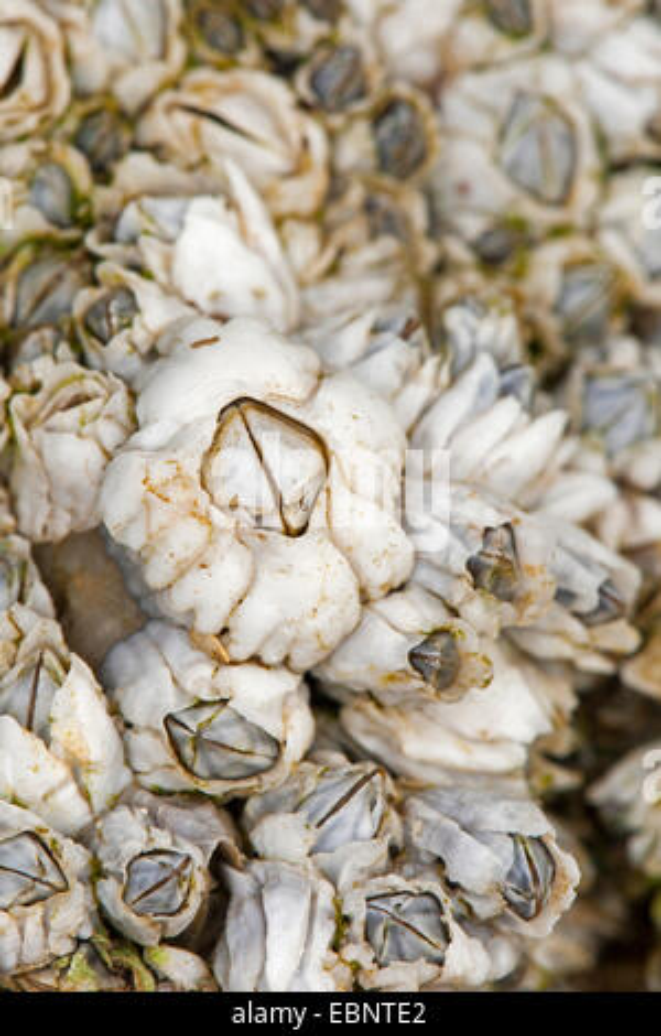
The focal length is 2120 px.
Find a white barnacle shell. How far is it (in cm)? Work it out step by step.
Position in the image: (261, 492)
Edge pixels: (203, 325), (318, 660)
Size in pixels = √((318 − 203)² + (660 − 325)²) = 354 px
True size ≈ 1.3 cm
Depth = focal length × true size / size in pixels = 2120 × 1.3 / 354 = 7.8 cm
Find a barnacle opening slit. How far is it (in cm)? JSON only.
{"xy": [265, 468], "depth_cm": 7.4}
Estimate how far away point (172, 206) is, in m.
0.083
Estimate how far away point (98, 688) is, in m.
0.075
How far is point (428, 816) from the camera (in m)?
0.078
